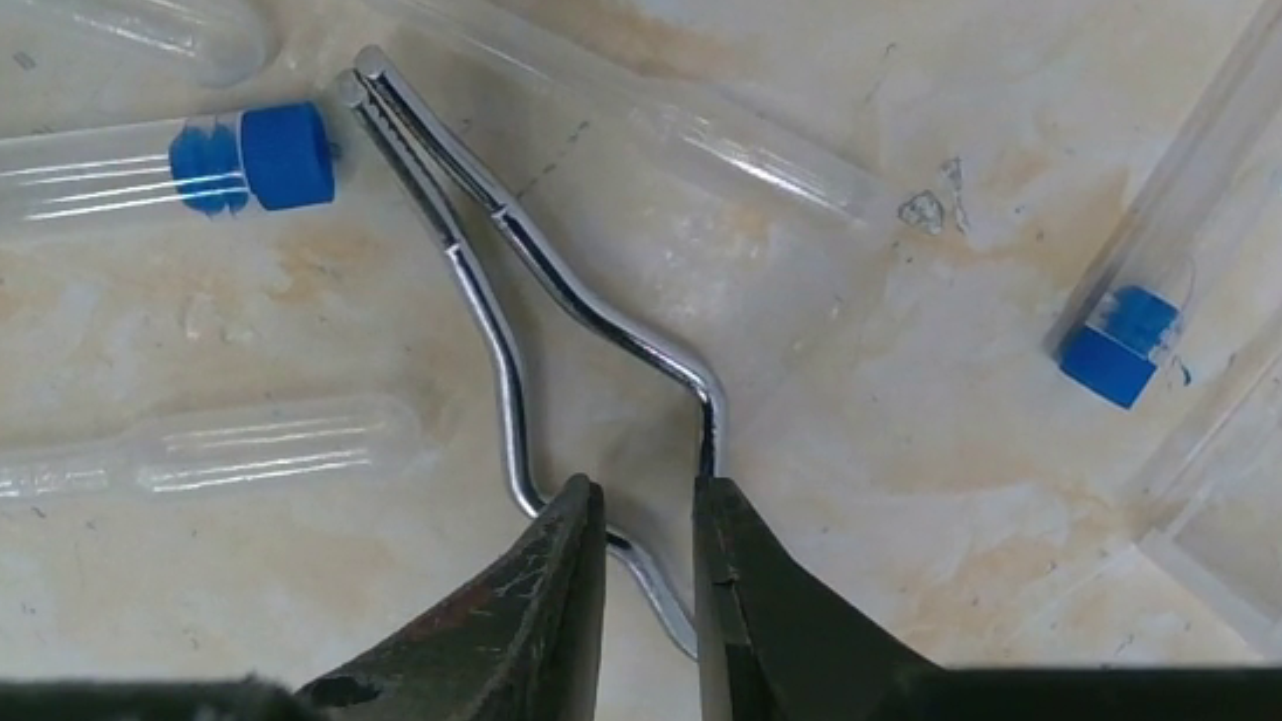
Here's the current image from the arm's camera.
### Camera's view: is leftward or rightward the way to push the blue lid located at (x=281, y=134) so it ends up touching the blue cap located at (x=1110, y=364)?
rightward

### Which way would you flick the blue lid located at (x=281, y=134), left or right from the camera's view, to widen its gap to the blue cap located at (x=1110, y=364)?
left

